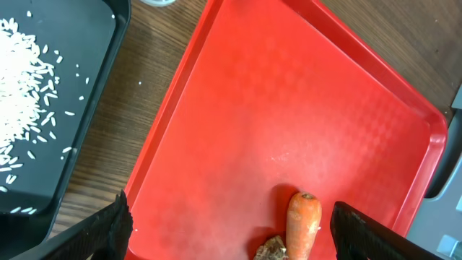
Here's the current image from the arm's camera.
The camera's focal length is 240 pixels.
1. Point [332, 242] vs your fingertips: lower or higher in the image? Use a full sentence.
In the image, point [332, 242] appears lower than the fingertips.
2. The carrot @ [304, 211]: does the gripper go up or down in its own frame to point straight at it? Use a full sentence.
For pointing at the carrot @ [304, 211], the required vertical shift in the gripper's own frame is down.
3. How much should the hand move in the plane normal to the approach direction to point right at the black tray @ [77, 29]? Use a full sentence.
The end effector points straight at the black tray @ [77, 29] after shifting 10.7 centimeters to the left and 6.5 centimeters up.
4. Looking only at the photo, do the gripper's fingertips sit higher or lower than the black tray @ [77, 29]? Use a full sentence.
The gripper's fingertips are lower in the photo.
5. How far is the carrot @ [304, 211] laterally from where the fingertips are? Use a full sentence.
Measured sideways from the fingers, the position of the carrot @ [304, 211] is 7.5 centimeters to the right.
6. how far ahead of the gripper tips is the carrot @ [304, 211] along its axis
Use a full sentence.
Along the tool axis, the carrot @ [304, 211] sits beyond the tool tip by 10.9 centimeters.
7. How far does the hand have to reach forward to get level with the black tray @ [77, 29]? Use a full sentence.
Measured along the approach axis, the fingertips are short of the black tray @ [77, 29] by 10.5 centimeters.
